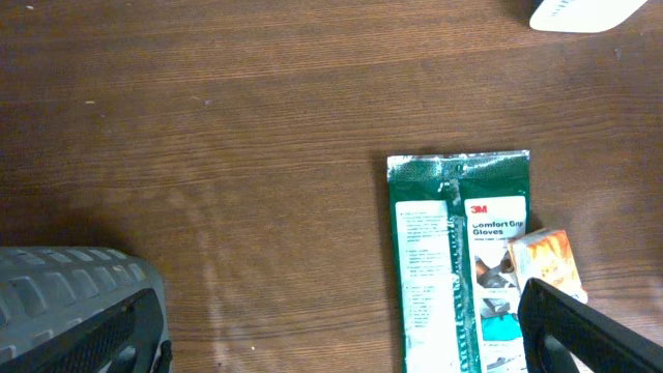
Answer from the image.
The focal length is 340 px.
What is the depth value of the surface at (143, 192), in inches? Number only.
13.7

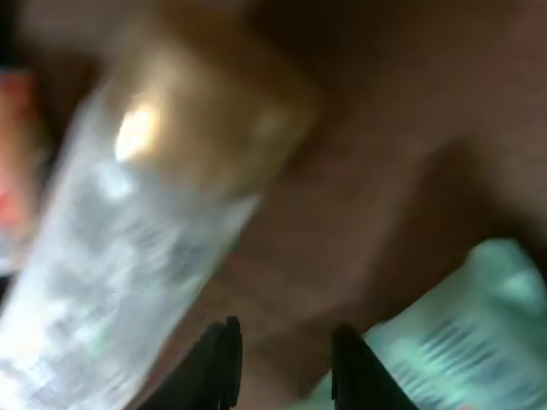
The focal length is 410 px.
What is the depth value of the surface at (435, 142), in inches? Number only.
4.4

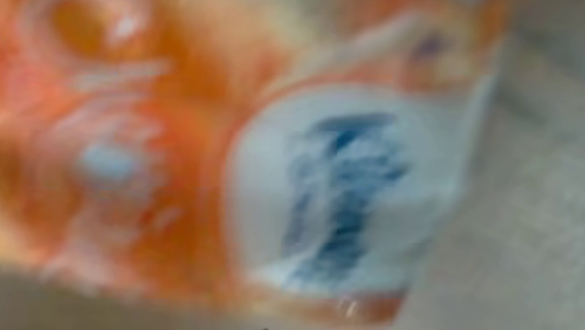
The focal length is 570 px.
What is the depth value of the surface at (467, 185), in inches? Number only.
3.7

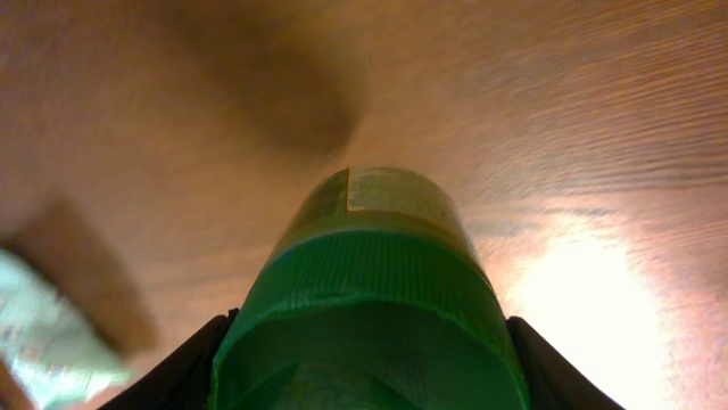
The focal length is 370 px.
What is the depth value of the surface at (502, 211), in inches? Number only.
8.4

